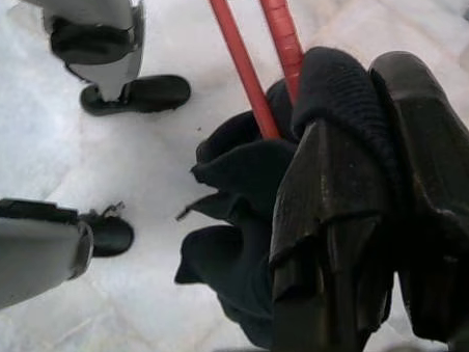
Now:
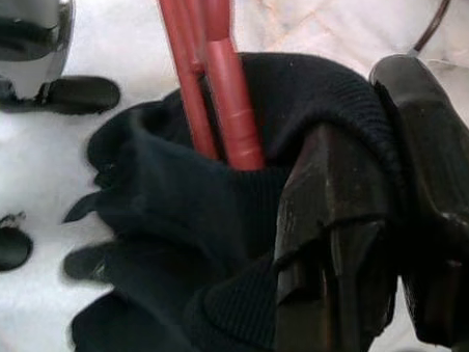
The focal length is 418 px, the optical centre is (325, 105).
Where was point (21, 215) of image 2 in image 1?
[120, 205]
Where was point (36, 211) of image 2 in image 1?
[133, 201]
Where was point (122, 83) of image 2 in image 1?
[191, 78]
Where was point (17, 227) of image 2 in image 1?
[118, 216]
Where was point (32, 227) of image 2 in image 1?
[131, 216]
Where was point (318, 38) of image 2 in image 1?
[370, 11]
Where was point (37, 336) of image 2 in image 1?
[149, 311]
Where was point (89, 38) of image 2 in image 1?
[157, 40]
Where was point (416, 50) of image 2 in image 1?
out of view
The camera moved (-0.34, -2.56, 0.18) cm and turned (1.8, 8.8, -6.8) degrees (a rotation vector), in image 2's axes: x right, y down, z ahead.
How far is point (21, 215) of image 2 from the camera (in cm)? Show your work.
Match in image 1: (120, 205)
Lens distortion: small
Without the rotation = (120, 205) rotated by (-1.8, -8.8, 6.8) degrees = (18, 198)
Parallax in y = 198 − 215 = -17 px
Pixels from centre = 198 − 105 = 93 px
Depth = (focal length × move down − pixels from centre × move ahead) ÷ parallax = (418 × (-2.56) − 93 × 0.18) ÷ (-17) = (-1070.08 − 16.74) ÷ (-17) = -1086.82 ÷ (-17) = 63.9 cm
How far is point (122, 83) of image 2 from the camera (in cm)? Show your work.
Match in image 1: (191, 78)
Lens distortion: small
Without the rotation = (191, 78) rotated by (-1.8, -8.8, 6.8) degrees = (120, 69)
Parallax in y = 69 − 83 = -14 px
Pixels from centre = 69 − 105 = -36 px
Depth = (focal length × move down − pixels from centre × move ahead) ÷ parallax = (418 × (-2.56) − (-36) × 0.18) ÷ (-14) = (-1070.08 − (-6.48)) ÷ (-14) = -1063.6 ÷ (-14) = 76.0 cm
